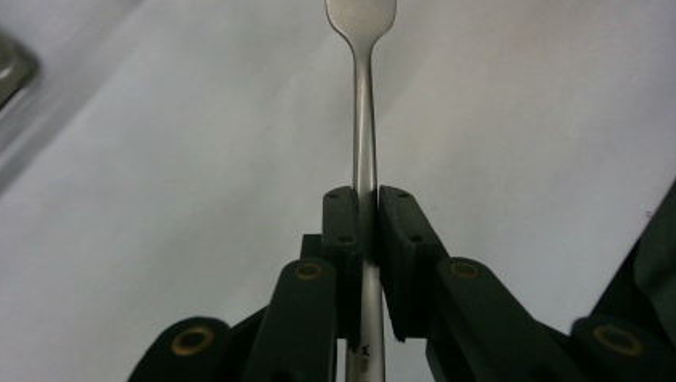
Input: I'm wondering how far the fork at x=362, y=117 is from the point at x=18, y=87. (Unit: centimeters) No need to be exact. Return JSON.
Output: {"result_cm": 15}
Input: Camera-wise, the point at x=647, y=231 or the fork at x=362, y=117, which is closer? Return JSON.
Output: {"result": "fork at x=362, y=117"}
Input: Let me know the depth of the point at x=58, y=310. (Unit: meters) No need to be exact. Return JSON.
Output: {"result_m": 0.14}
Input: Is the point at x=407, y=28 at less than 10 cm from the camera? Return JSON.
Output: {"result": false}
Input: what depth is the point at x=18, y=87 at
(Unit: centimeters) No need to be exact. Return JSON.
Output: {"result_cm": 15}
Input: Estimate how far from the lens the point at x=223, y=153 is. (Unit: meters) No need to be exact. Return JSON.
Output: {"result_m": 0.15}
